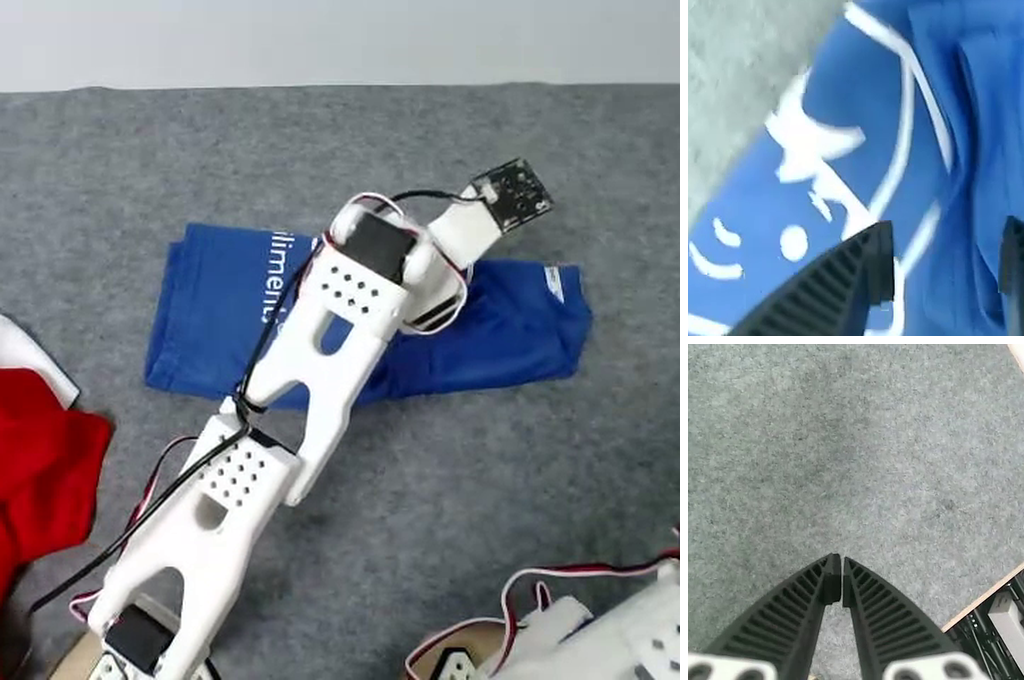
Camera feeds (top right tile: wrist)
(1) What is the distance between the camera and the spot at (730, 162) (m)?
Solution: The spot at (730, 162) sits about 0.208 meters away.
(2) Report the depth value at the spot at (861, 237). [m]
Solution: Looks like 0.125 meters.
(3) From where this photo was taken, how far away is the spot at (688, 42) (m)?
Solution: Its depth is about 0.212 meters.
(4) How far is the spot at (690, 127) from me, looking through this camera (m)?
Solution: Roughly 0.214 meters.
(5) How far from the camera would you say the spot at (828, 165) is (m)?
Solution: Depth: 0.186 meters.
